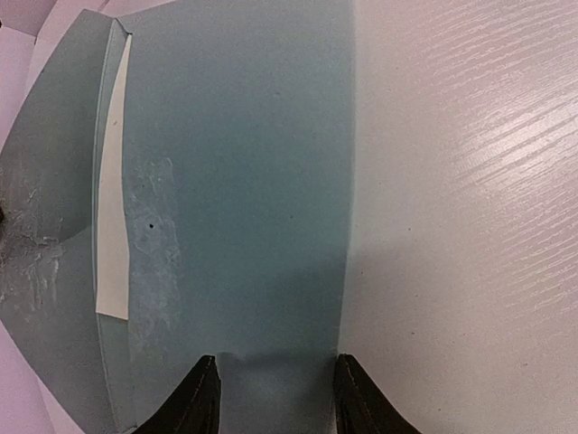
Approach-axis distance from fingertips to the white strip at (113, 262), please. Answer in cm.
About 5.8 cm along the axis.
Before grasping the white strip at (113, 262), what lateral and vertical alignment move is needed? Answer in cm.
8.8 cm to the left and 0.1 cm up, then it's aligned.
